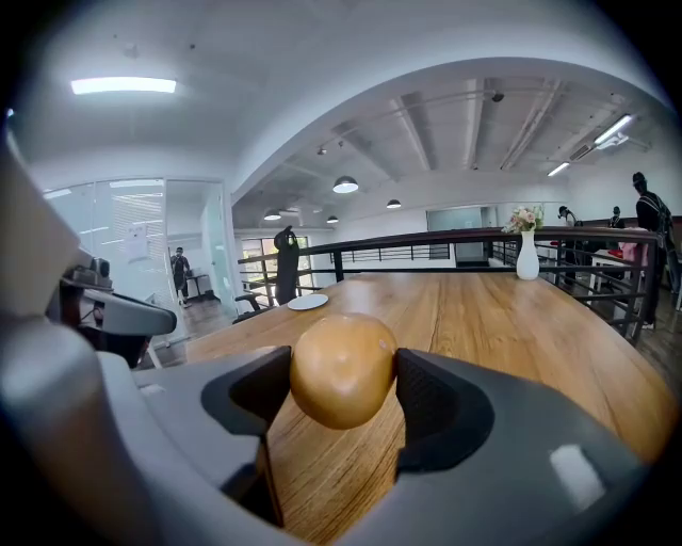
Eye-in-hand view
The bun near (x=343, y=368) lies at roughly 7.3 cm from the camera.
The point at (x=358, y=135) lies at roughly 327.0 cm from the camera.
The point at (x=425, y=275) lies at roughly 80.0 cm from the camera.
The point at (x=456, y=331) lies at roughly 29.5 cm from the camera.
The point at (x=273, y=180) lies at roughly 461.2 cm from the camera.
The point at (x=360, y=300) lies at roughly 57.9 cm from the camera.
